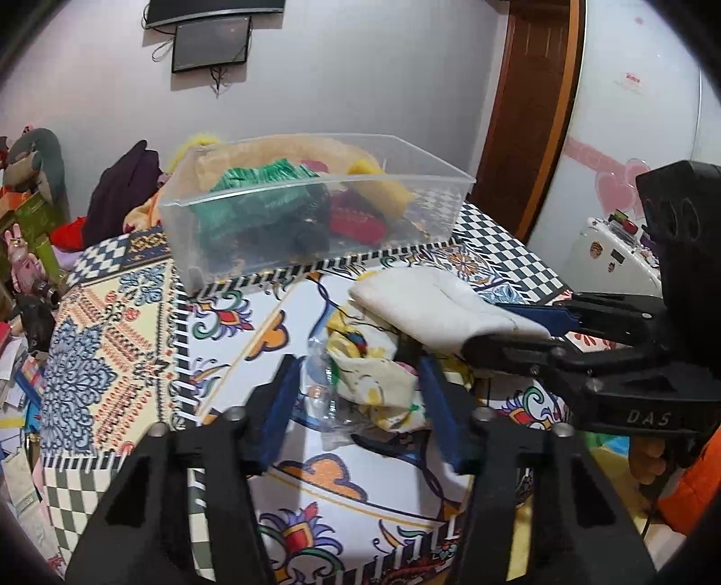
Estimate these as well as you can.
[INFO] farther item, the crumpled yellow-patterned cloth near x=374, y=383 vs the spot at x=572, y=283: spot at x=572, y=283
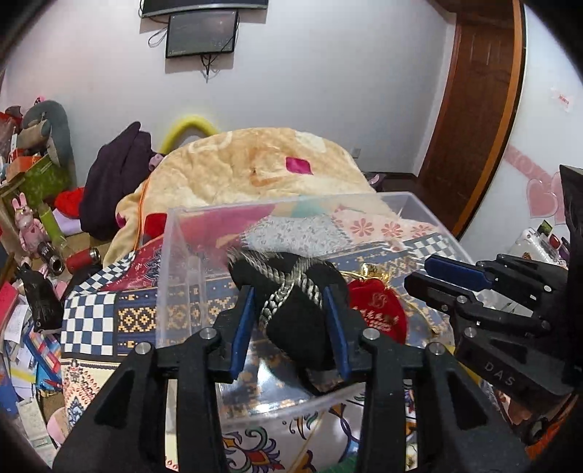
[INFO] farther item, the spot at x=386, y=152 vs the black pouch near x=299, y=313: spot at x=386, y=152
